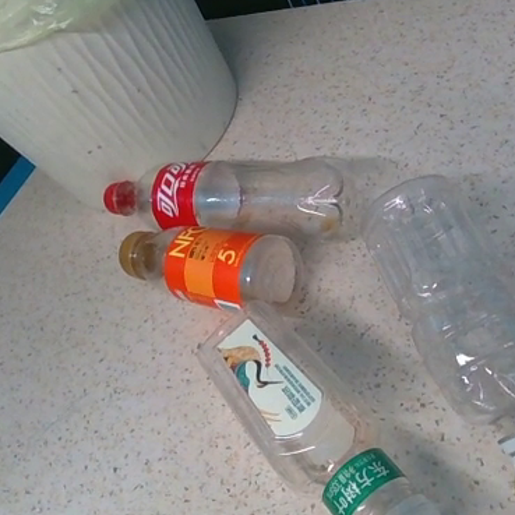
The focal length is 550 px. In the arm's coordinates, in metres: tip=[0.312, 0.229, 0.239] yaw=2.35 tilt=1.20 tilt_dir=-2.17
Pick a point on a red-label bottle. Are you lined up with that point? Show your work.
Red-label bottle: pixel (235, 194)
Spot straight below the gripper: below the image
Offset right in the image ≈ -0.088 m
Offset up in the image ≈ 0.265 m
Image right, in the arm's axes = (cos(yaw), sin(yaw)) = (cos(2.35), sin(2.35)) = (-0.703, 0.711)
Image up, in the arm's axes = (-sin(yaw), cos(yaw)) = (-0.711, -0.703)
Move = offset right * image right + offset up * image up = -0.088 * (-0.703, 0.711) + 0.265 * (-0.711, -0.703) = (-0.127, -0.249) m
Target = tip + move = (0.312, 0.229) + (-0.127, -0.249) = (0.185, -0.020) m
Length of the move = sqrt((-0.127)^2 + (-0.249)^2) = 0.280 m
Lined up (within 0.02 m)? 0.280 >= 0.02, so no
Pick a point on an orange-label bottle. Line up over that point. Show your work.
Orange-label bottle: pixel (214, 267)
Spot straight below the gripper: below the image
Offset right in the image ≈ -0.099 m
Offset up in the image ≈ 0.195 m
Image right, in the arm's axes = (cos(yaw), sin(yaw)) = (cos(2.35), sin(2.35)) = (-0.703, 0.711)
Image up, in the arm's axes = (-sin(yaw), cos(yaw)) = (-0.711, -0.703)
Move = offset right * image right + offset up * image up = -0.099 * (-0.703, 0.711) + 0.195 * (-0.711, -0.703) = (-0.069, -0.207) m
Target = tip + move = (0.312, 0.229) + (-0.069, -0.207) = (0.243, 0.022) m
Length of the move = sqrt((-0.069)^2 + (-0.207)^2) = 0.218 m
Lined up already (within 0.02 m)? 0.218 >= 0.02, so no
